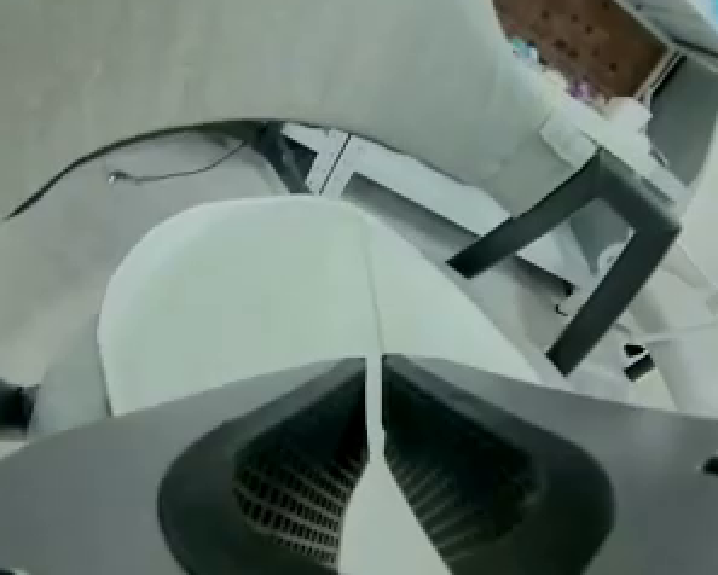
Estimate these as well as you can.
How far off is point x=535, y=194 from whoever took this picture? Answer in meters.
0.332 m
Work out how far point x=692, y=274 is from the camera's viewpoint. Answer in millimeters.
881 mm
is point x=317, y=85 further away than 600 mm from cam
no
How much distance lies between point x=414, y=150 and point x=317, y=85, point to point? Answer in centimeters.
12.2 cm
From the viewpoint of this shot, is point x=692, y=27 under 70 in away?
yes
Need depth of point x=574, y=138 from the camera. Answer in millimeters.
288 mm
